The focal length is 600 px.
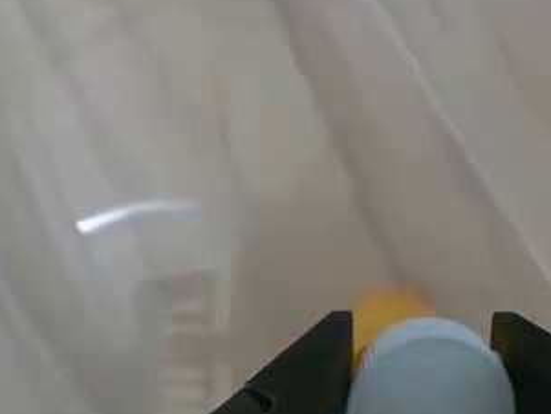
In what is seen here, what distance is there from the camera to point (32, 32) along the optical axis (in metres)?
0.163

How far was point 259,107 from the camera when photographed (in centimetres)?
15.9

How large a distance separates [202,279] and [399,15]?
0.087m

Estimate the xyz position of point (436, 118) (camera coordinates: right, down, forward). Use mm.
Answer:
(43, -24, 156)

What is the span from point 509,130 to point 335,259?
0.059 m

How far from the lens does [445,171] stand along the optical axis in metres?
0.155

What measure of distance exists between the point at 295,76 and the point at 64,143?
0.061 m

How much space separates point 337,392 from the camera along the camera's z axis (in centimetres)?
8.0

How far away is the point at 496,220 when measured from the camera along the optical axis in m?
0.154

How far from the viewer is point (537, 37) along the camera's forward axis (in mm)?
156

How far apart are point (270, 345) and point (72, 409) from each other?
5.2cm

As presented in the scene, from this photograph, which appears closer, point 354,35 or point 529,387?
point 529,387

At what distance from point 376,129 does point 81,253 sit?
3.23 inches

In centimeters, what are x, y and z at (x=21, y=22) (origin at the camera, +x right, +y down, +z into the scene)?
(-6.3, -4.6, 16.4)

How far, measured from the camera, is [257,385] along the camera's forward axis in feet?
0.245

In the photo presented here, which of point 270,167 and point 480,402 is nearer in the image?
point 480,402

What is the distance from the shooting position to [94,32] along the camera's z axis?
16.2 cm

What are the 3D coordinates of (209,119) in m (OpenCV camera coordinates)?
(-0.016, -0.022, 0.160)

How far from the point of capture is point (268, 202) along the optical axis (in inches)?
6.22

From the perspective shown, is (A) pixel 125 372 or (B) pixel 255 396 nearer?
(B) pixel 255 396

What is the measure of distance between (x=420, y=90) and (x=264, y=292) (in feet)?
0.222
